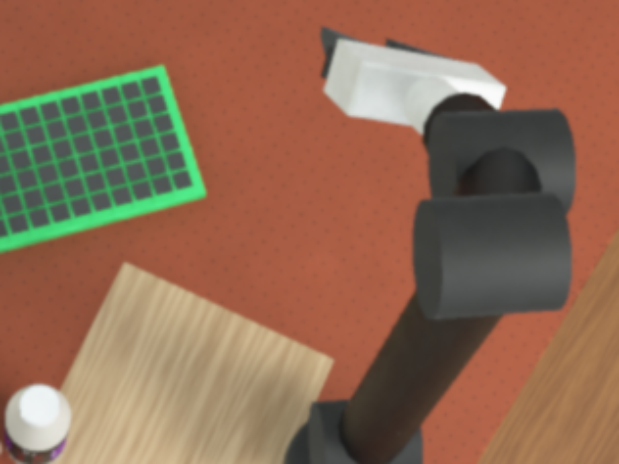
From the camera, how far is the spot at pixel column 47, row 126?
Approximately 169 cm.
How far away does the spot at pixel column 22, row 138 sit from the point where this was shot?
It's about 168 cm away.
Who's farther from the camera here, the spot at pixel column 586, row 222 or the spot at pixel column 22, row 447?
Probably the spot at pixel column 586, row 222.
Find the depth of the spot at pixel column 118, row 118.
I'd estimate 170 cm.
